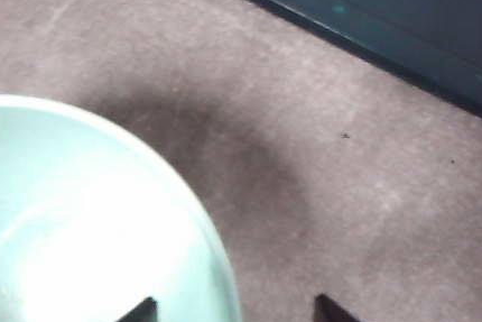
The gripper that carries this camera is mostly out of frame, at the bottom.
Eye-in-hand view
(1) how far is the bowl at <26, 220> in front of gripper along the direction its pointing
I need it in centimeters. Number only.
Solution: 4.8
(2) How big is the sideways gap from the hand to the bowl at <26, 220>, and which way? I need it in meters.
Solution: left: 0.069
